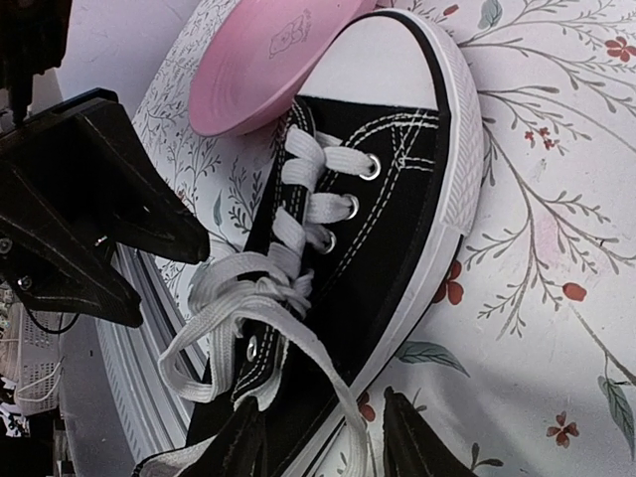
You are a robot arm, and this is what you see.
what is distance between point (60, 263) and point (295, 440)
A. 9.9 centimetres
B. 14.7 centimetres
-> A
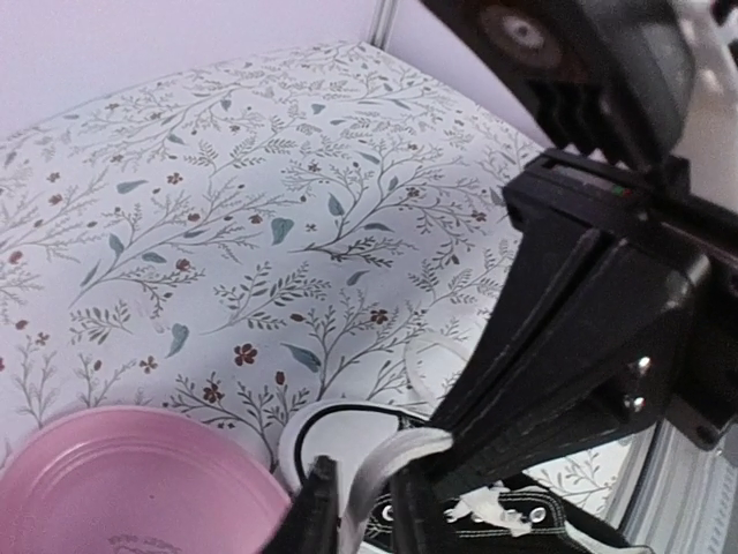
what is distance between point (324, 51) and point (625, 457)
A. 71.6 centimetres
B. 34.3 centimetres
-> A
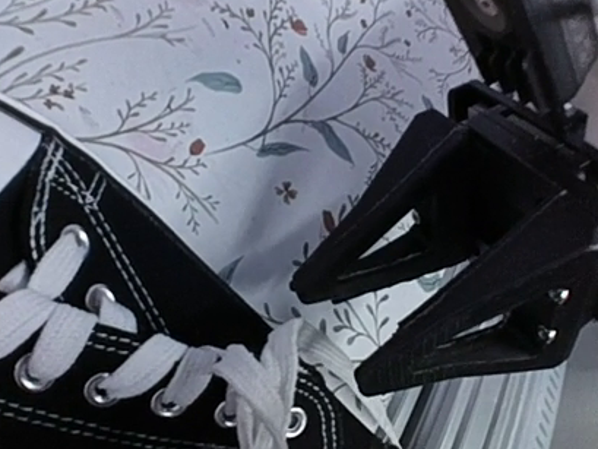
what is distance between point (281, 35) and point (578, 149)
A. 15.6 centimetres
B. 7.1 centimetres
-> A
